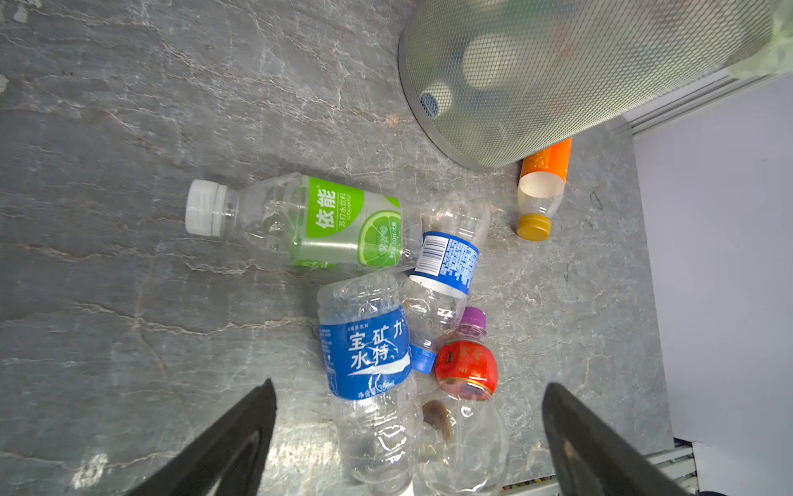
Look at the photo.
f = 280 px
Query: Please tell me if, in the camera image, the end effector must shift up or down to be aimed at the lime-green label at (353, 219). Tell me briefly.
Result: Up, as the camera sees it.
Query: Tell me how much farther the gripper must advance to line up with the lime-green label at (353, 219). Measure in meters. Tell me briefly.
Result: Around 0.126 metres to go.
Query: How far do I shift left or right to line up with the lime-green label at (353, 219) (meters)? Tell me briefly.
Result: From here, 0.032 metres to the left.
